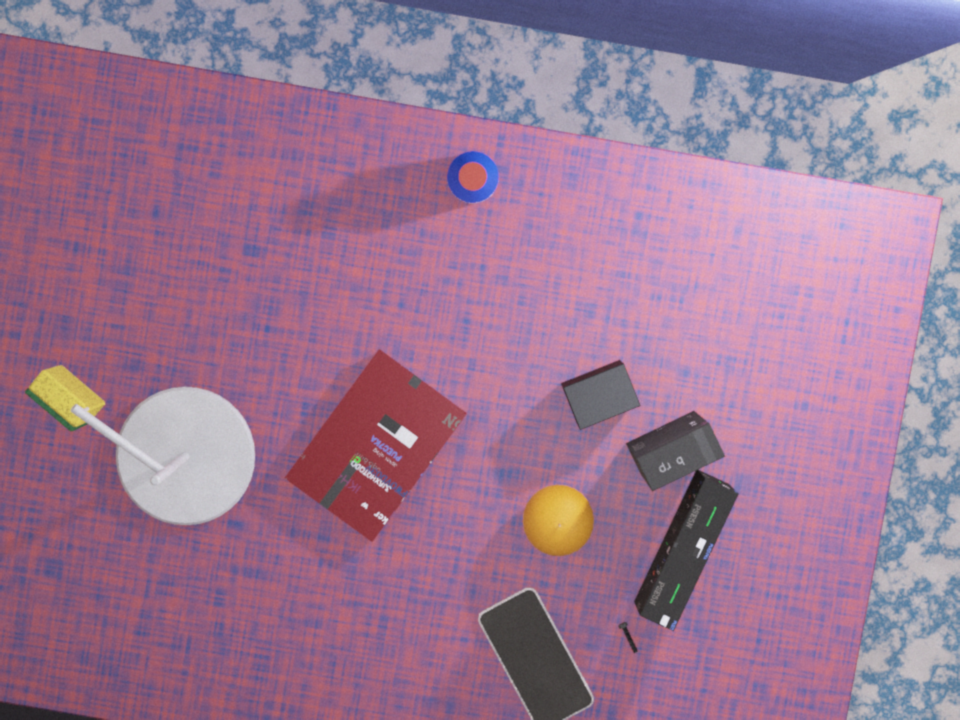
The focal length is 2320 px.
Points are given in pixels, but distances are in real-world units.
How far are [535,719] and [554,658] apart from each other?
0.072m

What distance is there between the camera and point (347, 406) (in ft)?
8.415

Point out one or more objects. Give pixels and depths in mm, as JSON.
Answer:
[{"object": "box", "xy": [675, 450], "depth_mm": 2421}]

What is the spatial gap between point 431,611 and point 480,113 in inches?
43.37

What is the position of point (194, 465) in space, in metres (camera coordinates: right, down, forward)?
(-0.318, 0.118, 2.581)

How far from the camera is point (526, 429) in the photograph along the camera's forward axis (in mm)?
2594

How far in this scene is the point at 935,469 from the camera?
3.523 metres

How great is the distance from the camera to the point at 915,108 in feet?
11.456

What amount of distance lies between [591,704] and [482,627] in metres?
0.151

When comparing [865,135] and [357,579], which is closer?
[357,579]

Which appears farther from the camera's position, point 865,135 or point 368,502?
point 865,135

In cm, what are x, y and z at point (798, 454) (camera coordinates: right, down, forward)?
(35.7, 10.6, 259.7)

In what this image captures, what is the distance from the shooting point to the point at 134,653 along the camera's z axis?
8.554 ft

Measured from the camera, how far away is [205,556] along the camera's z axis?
260.1 cm

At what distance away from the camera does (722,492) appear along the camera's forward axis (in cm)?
250.2

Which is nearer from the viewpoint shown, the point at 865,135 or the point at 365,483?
the point at 365,483

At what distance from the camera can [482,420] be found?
8.509 feet

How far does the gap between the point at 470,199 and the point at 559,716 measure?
59.3 cm
